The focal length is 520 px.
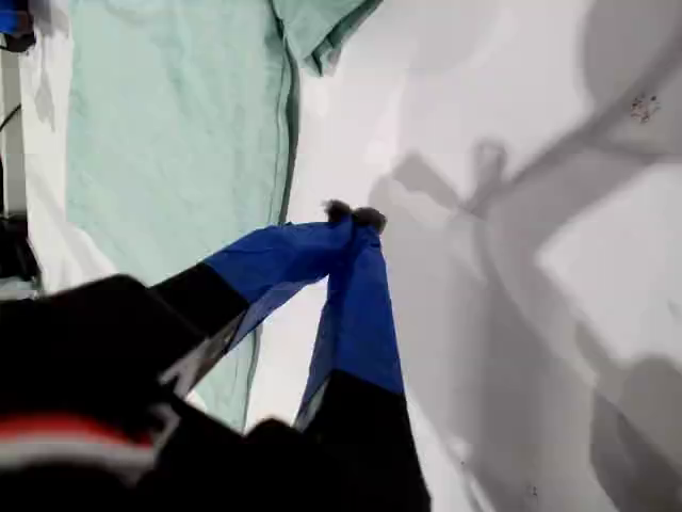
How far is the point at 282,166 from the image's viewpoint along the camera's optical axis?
0.753ft

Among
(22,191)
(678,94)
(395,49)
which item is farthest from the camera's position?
(22,191)

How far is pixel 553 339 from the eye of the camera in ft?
0.501

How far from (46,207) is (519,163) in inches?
19.63

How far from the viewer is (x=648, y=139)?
127 mm

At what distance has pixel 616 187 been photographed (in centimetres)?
13.4

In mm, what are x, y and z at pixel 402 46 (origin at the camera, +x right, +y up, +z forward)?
(22, 71, 177)

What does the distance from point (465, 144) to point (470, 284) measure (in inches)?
1.76

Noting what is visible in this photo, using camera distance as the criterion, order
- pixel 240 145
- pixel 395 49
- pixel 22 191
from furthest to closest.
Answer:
pixel 22 191, pixel 240 145, pixel 395 49

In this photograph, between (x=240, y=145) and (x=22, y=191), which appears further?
(x=22, y=191)

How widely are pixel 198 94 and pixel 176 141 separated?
3.8cm

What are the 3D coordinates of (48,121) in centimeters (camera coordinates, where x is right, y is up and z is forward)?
(-25.5, 11.9, 46.5)

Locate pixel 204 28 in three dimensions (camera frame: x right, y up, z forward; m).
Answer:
(-0.061, 0.104, 0.241)

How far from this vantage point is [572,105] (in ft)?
0.457

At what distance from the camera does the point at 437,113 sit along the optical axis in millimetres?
170

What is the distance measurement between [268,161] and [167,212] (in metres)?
0.108

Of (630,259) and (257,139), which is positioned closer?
(630,259)

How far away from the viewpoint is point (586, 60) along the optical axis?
135 mm

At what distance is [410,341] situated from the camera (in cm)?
19.3

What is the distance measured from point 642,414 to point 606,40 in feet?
0.315

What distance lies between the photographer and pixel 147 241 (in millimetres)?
348

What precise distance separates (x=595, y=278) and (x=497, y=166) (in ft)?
0.139

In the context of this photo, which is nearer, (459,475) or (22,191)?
(459,475)
